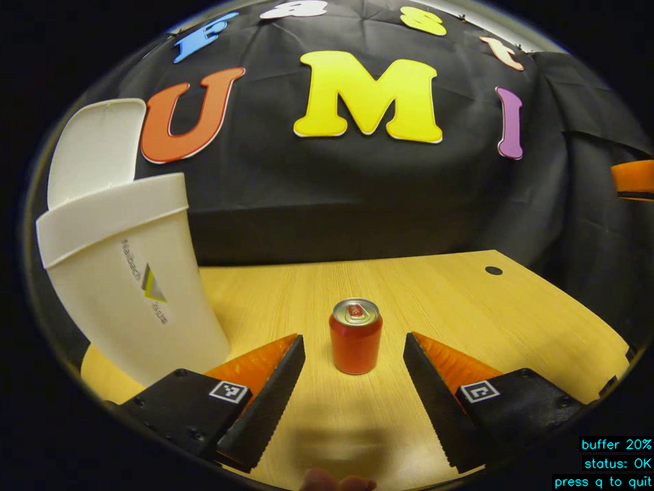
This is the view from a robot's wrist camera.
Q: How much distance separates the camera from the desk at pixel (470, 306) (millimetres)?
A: Relative to the camera, the desk at pixel (470, 306) sits at a depth of 359mm.
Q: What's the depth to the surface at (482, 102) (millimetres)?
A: The distance between the lens and the surface at (482, 102) is 361mm.
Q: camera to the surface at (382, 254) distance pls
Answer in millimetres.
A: The distance from the camera to the surface at (382, 254) comes out to 589mm.
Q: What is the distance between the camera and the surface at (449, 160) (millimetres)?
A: The camera sees the surface at (449, 160) at a depth of 445mm.
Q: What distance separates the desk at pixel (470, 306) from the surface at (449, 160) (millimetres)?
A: A straight line from the desk at pixel (470, 306) to the surface at (449, 160) would be 402mm long.
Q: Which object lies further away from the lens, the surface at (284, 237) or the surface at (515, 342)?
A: Comparing the surface at (515, 342) and the surface at (284, 237), the more distant object is the surface at (284, 237).
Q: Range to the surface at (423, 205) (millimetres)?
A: The depth of the surface at (423, 205) is 513mm.
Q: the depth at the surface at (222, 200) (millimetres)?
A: The surface at (222, 200) is at a depth of 478mm.
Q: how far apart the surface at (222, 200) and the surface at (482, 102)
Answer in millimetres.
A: As the crow flies, the surface at (222, 200) to the surface at (482, 102) is 758mm.
